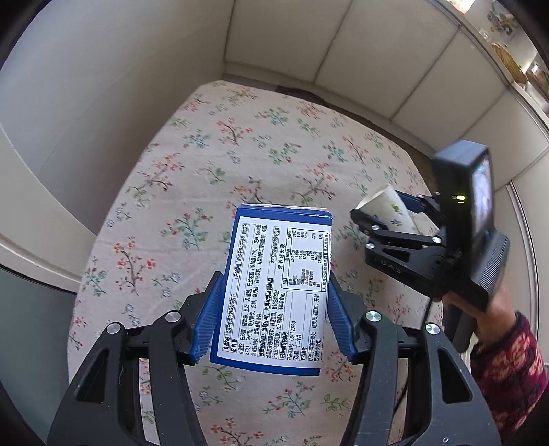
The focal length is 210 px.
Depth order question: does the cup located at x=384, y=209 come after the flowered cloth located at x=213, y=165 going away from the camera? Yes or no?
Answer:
no
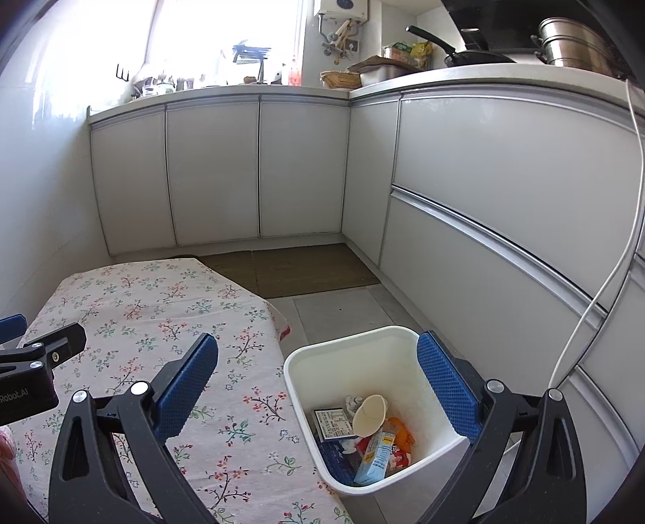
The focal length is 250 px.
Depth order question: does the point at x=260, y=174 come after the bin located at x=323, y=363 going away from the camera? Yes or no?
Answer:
yes
